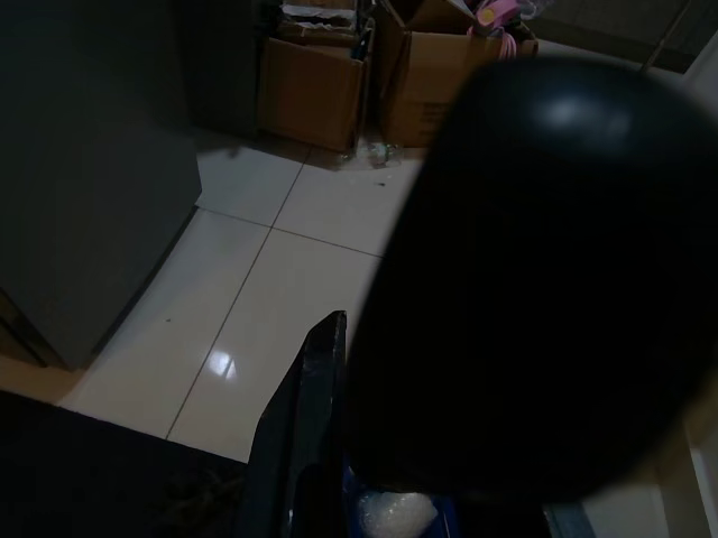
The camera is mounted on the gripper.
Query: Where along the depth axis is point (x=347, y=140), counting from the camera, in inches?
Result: 45.3
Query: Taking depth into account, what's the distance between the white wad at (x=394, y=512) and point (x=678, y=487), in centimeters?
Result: 54.1
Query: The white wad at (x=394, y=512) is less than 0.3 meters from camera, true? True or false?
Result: False
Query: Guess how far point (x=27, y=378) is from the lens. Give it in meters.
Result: 0.770
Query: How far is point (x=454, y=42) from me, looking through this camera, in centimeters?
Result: 104.9
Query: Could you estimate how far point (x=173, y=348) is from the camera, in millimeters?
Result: 838
